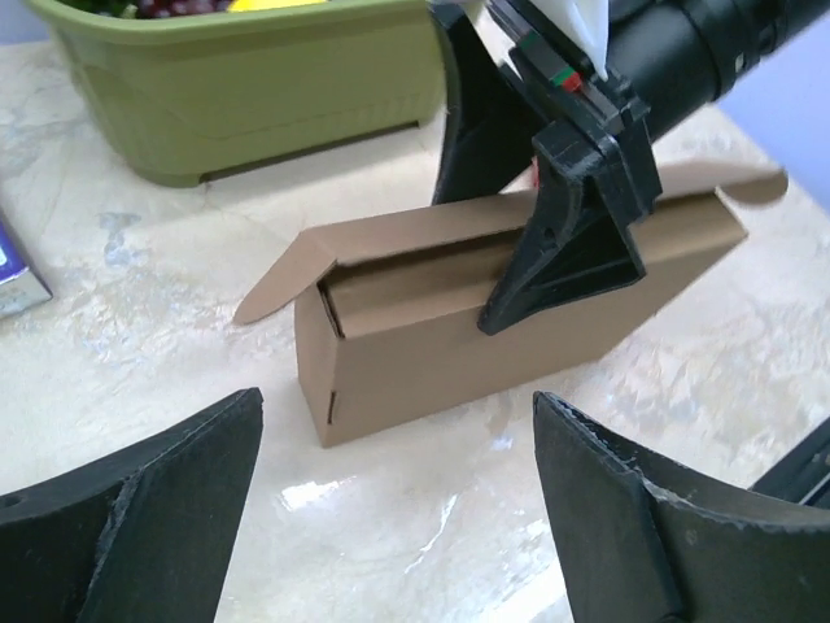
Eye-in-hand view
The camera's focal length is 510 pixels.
(1) If this photo were flipped top to bottom, which half would the part of the small purple carton at (23, 291) appear in, right or left?
Solution: left
(2) If the arm reached for the image centre instead of the olive-green plastic tub at (200, 96), which way would it need to shift to reach the olive-green plastic tub at (200, 96), left or right?
Solution: left
(3) If this picture were projected onto a screen, which side would the small purple carton at (23, 291) be on for the audience in front: left or right?
Solution: left
(4) Is a small leftward camera yaw a good way to centre the olive-green plastic tub at (200, 96)?
Solution: yes
